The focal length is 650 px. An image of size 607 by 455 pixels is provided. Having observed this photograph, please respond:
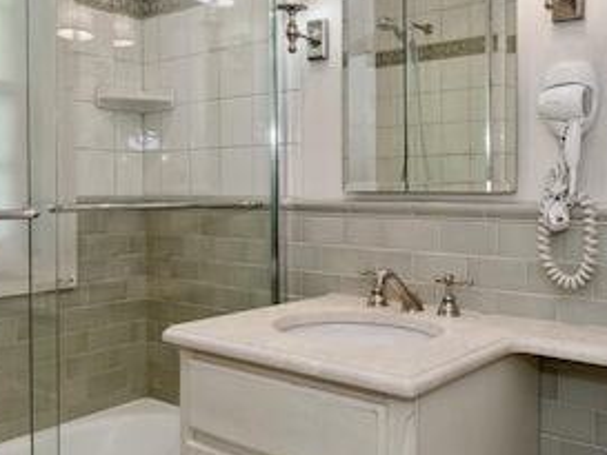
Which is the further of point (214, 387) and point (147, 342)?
point (147, 342)

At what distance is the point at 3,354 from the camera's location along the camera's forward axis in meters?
1.86

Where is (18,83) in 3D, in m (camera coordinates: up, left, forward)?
(0.39, 0.75, 1.79)

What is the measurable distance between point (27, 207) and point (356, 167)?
2.99ft

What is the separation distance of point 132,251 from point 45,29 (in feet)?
2.31

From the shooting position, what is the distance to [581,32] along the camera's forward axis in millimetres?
1478

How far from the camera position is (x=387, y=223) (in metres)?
1.87

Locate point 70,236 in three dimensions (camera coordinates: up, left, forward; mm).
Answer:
(-22, 653, 1905)

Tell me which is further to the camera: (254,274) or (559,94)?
(254,274)

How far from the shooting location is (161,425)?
2222 mm

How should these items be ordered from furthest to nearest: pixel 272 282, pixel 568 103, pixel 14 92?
pixel 272 282, pixel 14 92, pixel 568 103

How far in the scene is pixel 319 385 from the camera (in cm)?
124

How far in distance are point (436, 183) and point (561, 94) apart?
44cm

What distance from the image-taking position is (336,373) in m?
1.18

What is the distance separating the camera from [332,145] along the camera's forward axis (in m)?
2.03

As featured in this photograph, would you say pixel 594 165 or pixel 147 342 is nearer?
pixel 594 165

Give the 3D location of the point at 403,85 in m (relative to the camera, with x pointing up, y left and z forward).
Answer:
(0.41, -0.29, 1.82)

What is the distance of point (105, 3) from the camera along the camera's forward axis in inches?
80.1

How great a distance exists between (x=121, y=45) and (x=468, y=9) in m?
1.08

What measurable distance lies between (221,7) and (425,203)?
0.99 metres

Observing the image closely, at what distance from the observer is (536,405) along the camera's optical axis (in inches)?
60.4

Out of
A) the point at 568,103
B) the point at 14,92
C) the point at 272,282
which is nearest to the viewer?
the point at 568,103

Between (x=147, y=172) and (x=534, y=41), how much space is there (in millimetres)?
1238
